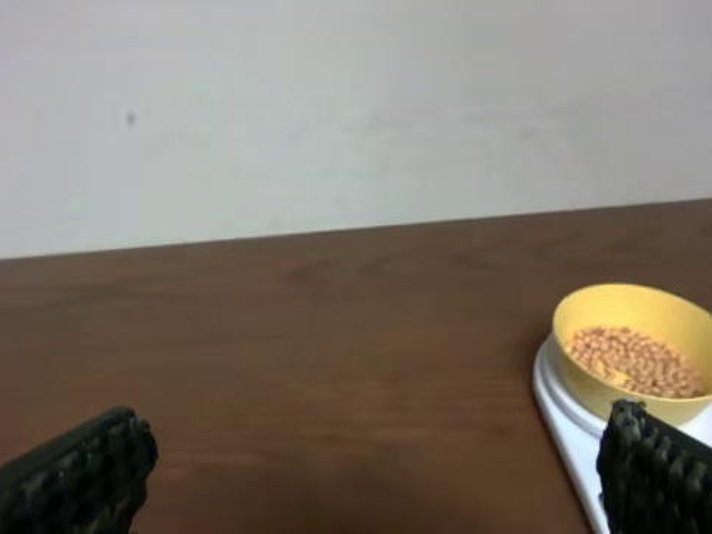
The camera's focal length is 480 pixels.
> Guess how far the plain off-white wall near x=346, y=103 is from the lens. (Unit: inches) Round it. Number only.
22
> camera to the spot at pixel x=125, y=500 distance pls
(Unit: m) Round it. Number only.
0.09
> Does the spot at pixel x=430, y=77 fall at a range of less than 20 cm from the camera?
Nope.
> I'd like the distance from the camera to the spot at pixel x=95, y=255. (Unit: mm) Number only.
631
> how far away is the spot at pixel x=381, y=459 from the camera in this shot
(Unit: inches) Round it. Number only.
14
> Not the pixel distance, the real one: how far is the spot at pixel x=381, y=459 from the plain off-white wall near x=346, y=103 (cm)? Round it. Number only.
40
